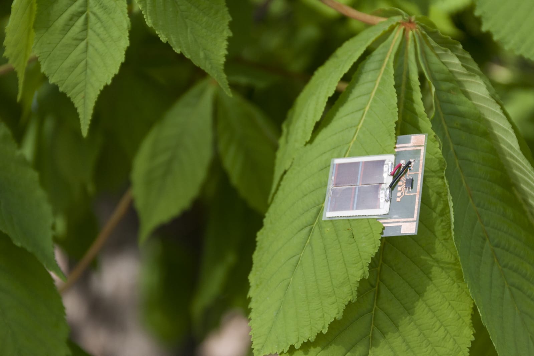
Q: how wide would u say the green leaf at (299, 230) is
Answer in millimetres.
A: 53 millimeters
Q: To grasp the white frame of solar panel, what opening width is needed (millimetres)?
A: 35 millimeters
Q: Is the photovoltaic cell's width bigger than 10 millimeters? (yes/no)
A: yes
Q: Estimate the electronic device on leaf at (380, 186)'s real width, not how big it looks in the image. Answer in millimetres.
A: 51 millimeters
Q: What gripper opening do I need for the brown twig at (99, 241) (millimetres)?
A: 8 millimeters
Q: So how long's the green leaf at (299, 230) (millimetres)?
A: 164 millimeters
